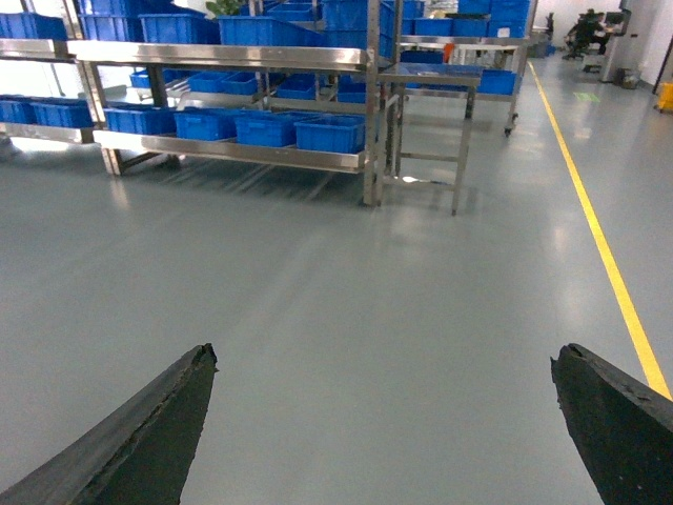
(1) Is it the case that point column 384, row 91 is closer to the camera than point column 625, row 399? True or false?
Solution: False.
(2) Is point column 595, row 347 more distant from the camera than 99 centimetres? True or false?
Solution: True.
(3) is point column 46, row 475 further away than 3.7 centimetres from cam
True or false?
Solution: True.
(4) Estimate the real-world distance between point column 148, row 124 and point column 384, row 91.
Solution: Approximately 153 centimetres.
